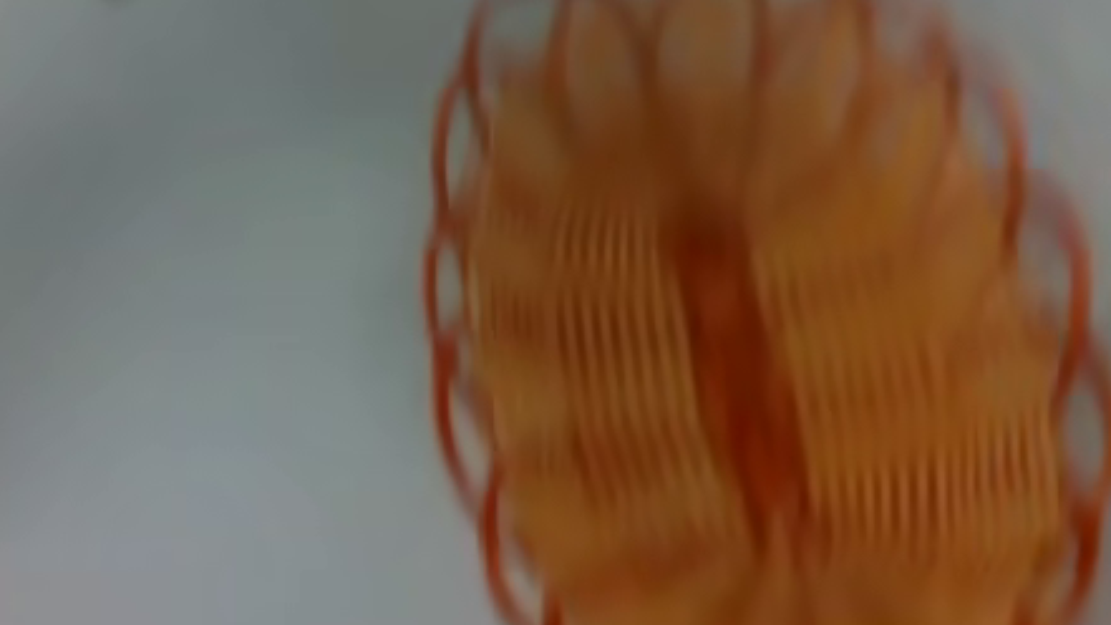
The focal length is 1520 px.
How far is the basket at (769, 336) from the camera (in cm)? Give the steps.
Physical size ≈ 13.9 cm
Edges: (432, 355), (1090, 303)
Size in pixels = √((1090 − 432)² + (355 − 303)²) = 660 px
Distance = focal length × physical size / size in pixels = 1520 × 13.9 / 660 = 32.0 cm
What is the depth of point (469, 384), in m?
0.327
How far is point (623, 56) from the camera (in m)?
0.353
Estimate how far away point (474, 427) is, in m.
0.325
